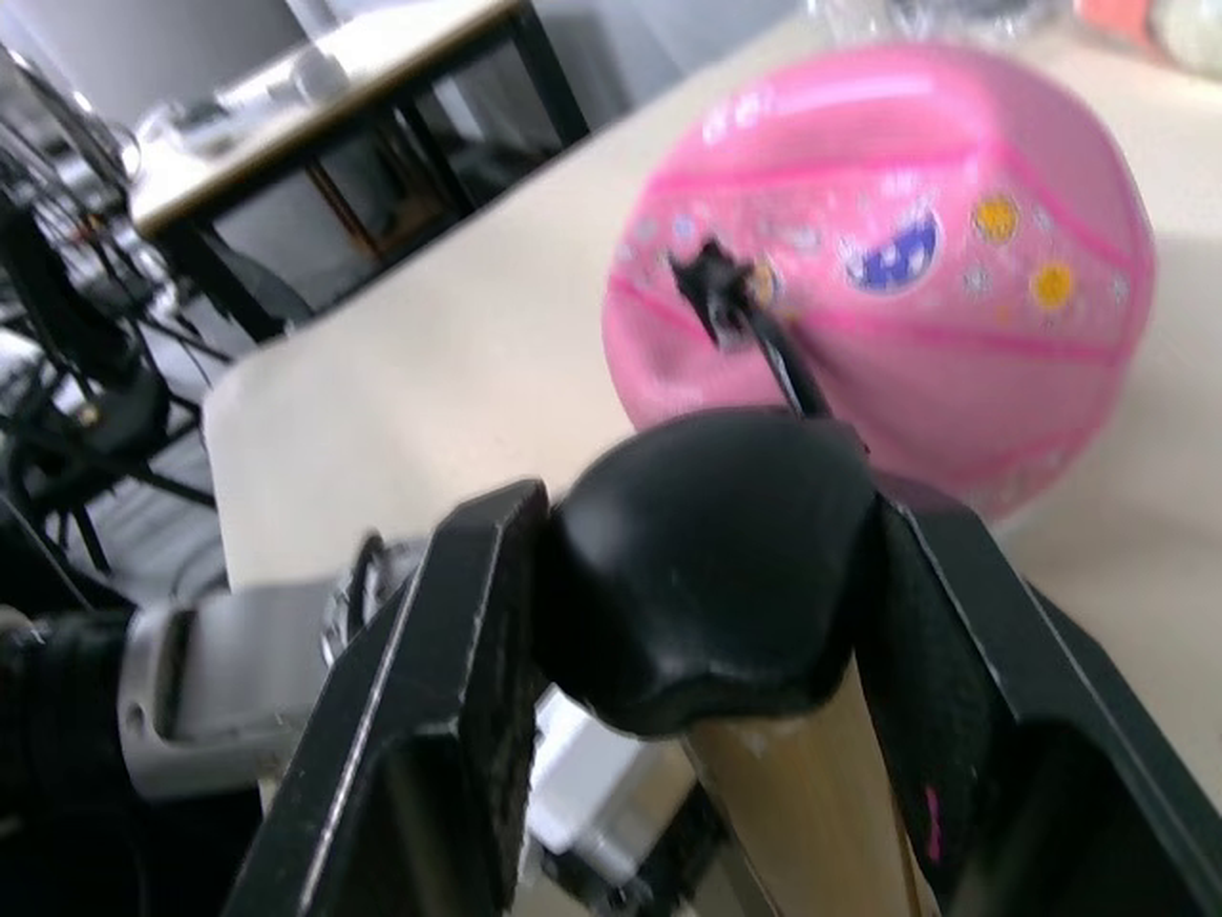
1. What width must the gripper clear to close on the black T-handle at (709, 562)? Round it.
~4 cm
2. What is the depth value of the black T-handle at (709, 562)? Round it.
~7 cm
